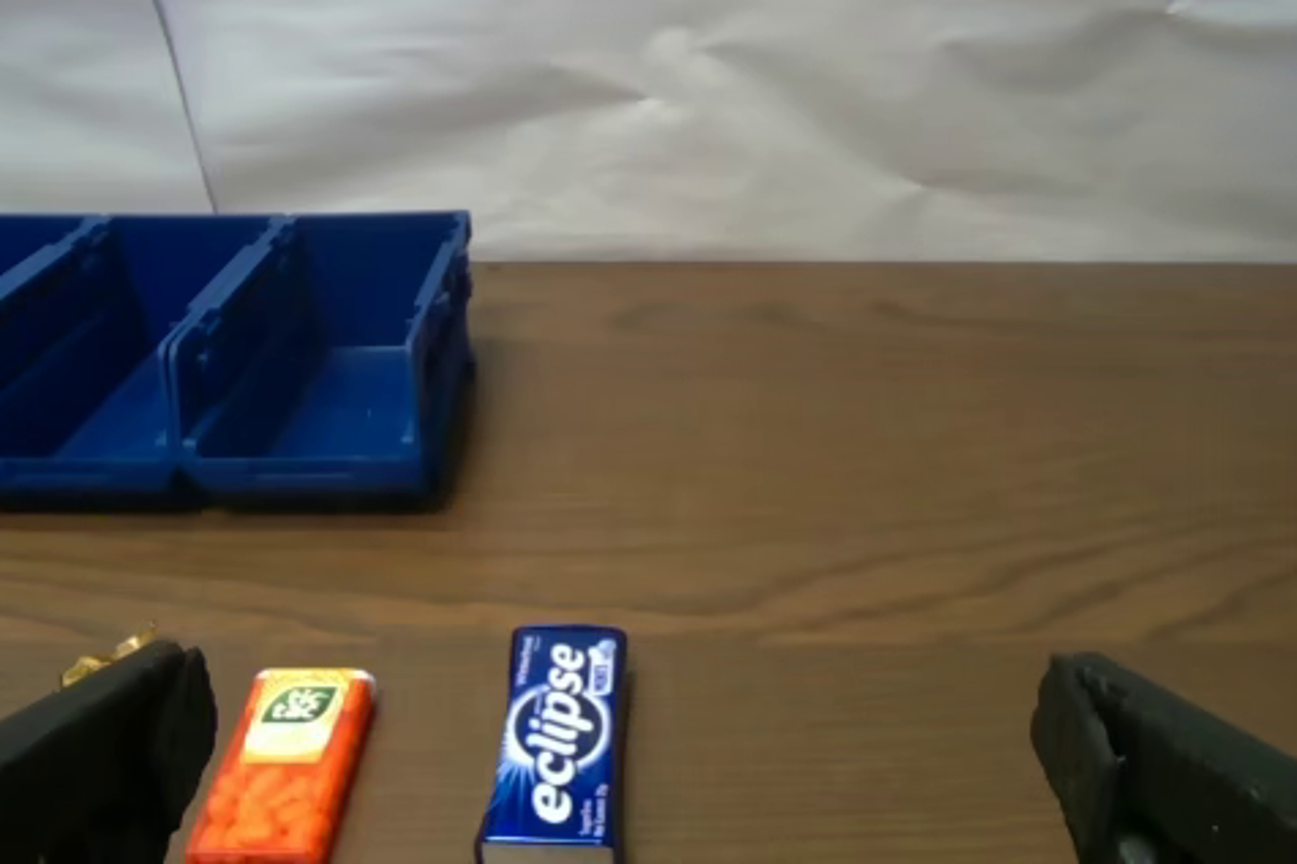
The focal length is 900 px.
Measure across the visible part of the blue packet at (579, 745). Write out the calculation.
Real size ~ 3.5 cm
Endpoints: (503, 744), (622, 747)
Apparent size = sqrt((622 - 503)**2 + (747 - 744)**2) = 119 px
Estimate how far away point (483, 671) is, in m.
0.312
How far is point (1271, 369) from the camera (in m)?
0.494
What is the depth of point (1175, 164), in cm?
58.6
